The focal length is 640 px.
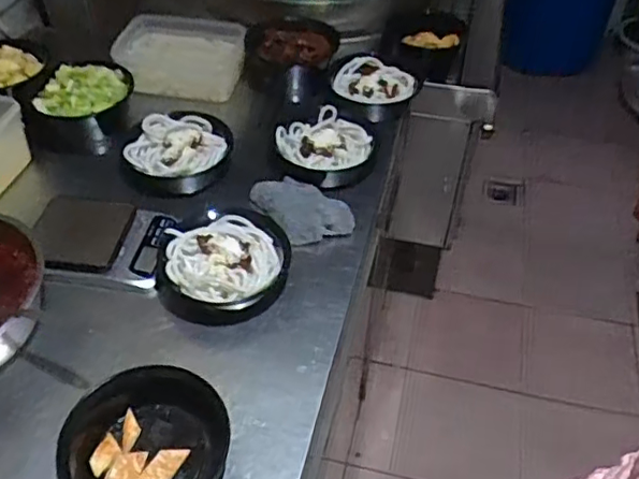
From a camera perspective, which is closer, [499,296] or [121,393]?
[121,393]

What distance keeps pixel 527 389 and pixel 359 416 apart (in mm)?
496

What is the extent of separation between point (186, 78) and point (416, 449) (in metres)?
1.122

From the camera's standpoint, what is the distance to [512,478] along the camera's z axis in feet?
5.264

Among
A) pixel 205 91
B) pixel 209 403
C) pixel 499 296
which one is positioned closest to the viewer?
pixel 209 403

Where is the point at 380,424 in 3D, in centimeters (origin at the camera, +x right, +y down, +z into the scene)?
(16.5, 49.9, 172.7)

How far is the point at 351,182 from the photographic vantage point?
1.097 meters

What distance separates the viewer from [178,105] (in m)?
1.203

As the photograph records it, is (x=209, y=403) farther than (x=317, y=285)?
No

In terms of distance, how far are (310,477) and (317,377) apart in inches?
35.79

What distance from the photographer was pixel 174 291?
84.0 cm

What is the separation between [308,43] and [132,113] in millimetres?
359

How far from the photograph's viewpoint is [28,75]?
1115 millimetres

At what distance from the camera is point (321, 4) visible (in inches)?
51.50

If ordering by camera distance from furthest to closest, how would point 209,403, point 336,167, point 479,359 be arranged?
point 479,359 > point 336,167 > point 209,403

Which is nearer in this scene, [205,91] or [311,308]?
[311,308]

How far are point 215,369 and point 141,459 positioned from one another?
140mm

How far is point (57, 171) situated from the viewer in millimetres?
1060

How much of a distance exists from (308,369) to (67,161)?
1.884ft

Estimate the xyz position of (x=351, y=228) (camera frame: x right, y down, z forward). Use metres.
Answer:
(0.048, -0.017, 0.964)

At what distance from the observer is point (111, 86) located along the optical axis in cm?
106.2

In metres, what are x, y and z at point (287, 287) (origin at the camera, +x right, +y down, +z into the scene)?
(-0.044, 0.065, 0.873)

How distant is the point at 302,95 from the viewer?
121.8 cm
